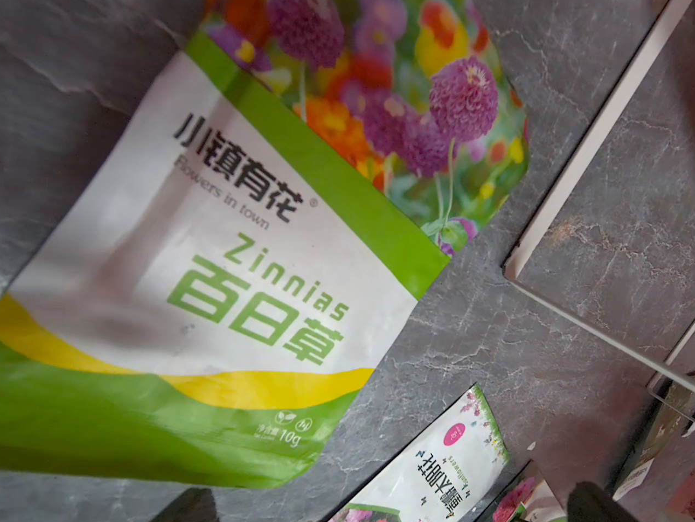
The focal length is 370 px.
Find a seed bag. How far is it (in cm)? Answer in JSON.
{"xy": [319, 154], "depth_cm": 10.7}
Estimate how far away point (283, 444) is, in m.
0.153
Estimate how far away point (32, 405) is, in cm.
9.9
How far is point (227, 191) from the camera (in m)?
0.099
